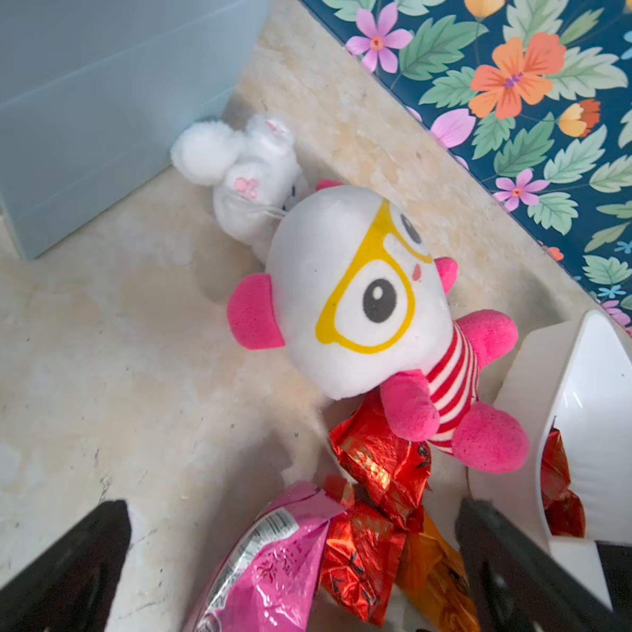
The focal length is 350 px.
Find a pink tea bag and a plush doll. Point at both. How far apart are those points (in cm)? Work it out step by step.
Pink tea bag: at (259, 593), depth ≈ 17.0 cm
Plush doll: at (245, 163), depth ≈ 19.5 cm
Gap across the image ≈ 20.5 cm
Depth gap = 19.5 − 17.0 = 2.5 cm
Straight-line distance = √(gap across the image² + depth gap²) = √(20.5² + 2.5²) = 20.7 cm
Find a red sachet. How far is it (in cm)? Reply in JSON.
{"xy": [385, 462], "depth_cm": 22.5}
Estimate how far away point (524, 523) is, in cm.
25.5
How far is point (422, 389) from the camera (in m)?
0.211
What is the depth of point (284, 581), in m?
0.172
